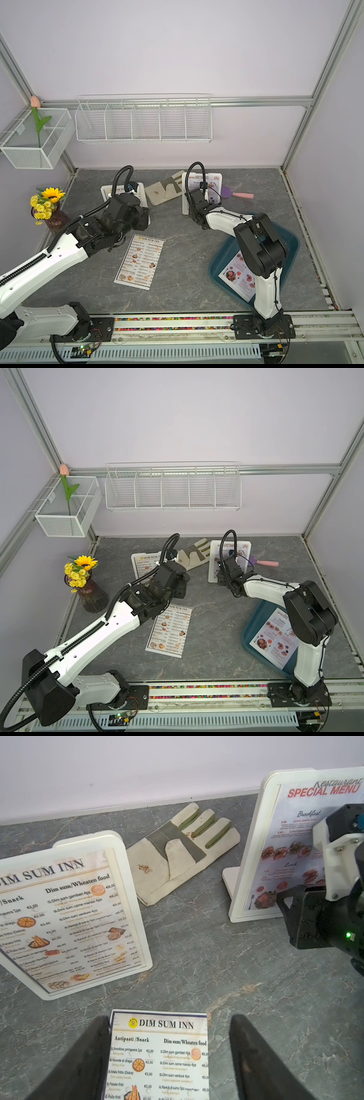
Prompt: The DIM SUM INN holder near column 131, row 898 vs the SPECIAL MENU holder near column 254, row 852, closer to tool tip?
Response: the DIM SUM INN holder

